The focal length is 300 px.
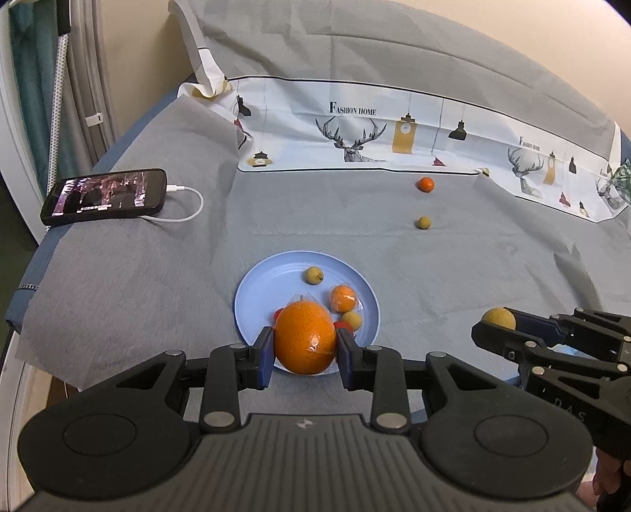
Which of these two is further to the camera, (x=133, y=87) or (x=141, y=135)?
(x=133, y=87)

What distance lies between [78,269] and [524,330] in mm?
382

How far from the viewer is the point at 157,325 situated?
0.834 feet

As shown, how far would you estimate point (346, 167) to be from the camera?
67.5 centimetres

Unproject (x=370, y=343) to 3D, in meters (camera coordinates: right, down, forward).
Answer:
(0.083, 0.105, 0.374)

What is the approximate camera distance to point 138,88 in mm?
735

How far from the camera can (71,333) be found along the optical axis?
18.7 cm

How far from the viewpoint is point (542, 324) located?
0.15 meters

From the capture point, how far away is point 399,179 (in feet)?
2.20

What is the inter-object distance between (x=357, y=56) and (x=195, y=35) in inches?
15.12

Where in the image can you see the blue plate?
[252,292]

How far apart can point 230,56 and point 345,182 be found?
420 mm

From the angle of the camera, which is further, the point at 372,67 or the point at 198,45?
the point at 372,67

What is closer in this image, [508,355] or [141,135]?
[508,355]

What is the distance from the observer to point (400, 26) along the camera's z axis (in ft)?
1.74

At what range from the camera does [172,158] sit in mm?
374

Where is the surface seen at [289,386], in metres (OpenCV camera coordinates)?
(-0.023, 0.150, 0.338)

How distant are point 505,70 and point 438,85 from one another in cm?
26.4
